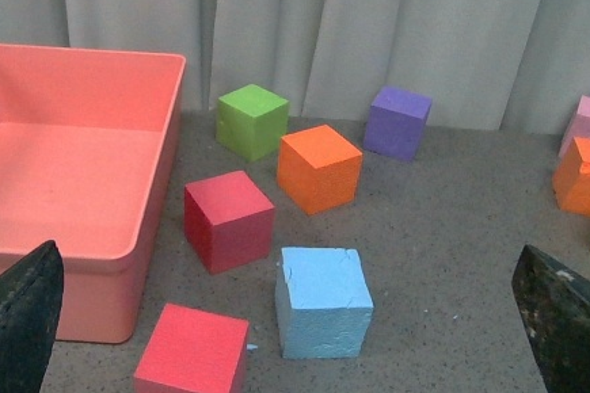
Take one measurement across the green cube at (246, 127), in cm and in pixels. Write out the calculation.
Actual size ≈ 8.2 cm
Edge pixels: (235, 150), (265, 90)
Size in the image = √((265 - 235)² + (150 - 90)²) = 67 px
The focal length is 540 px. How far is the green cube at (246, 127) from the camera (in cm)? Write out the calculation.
Depth = focal length · actual size / size in the image = 540 · 8.2 / 67 = 66.1 cm
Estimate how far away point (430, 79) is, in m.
0.692
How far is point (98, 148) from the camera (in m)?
0.637
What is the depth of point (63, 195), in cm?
55.9
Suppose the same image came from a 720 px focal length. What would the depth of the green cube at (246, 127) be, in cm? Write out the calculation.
Depth = focal length · actual size / size in the image = 720 · 8.2 / 67 = 88.1 cm
